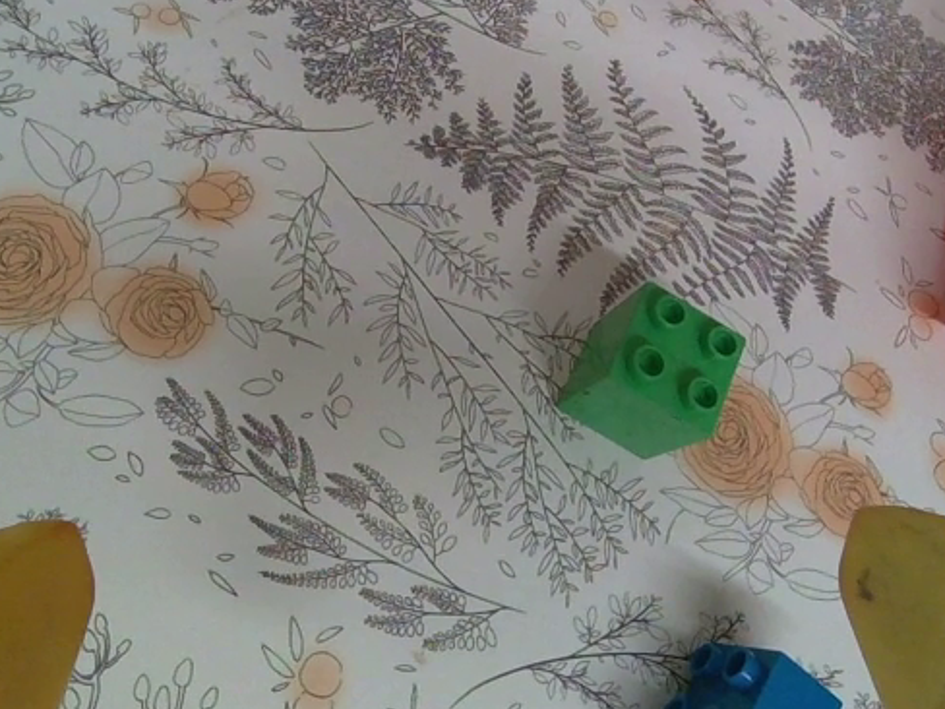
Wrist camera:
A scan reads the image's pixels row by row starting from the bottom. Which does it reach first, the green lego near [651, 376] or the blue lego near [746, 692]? the blue lego
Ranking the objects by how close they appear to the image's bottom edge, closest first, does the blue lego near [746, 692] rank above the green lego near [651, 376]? yes
